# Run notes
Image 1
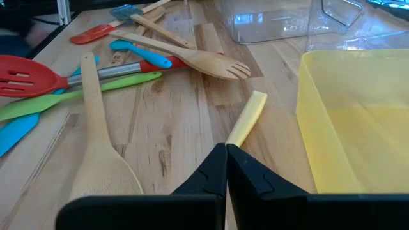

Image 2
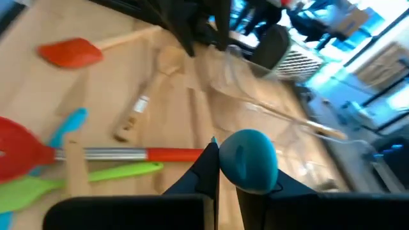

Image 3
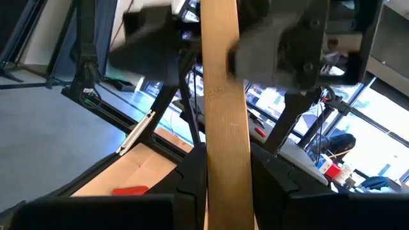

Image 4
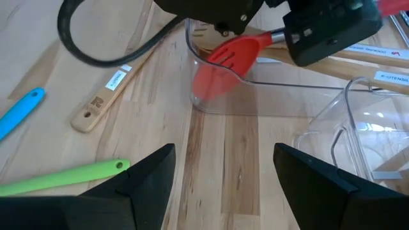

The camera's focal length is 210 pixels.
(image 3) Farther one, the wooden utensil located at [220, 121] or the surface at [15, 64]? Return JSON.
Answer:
{"answer": "surface at [15, 64]"}
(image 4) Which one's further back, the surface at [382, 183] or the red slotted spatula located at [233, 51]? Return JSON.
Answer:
{"answer": "surface at [382, 183]"}
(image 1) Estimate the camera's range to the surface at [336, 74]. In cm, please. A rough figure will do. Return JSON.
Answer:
{"answer_cm": 22}
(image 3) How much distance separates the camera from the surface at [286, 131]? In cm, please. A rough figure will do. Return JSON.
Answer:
{"answer_cm": 54}
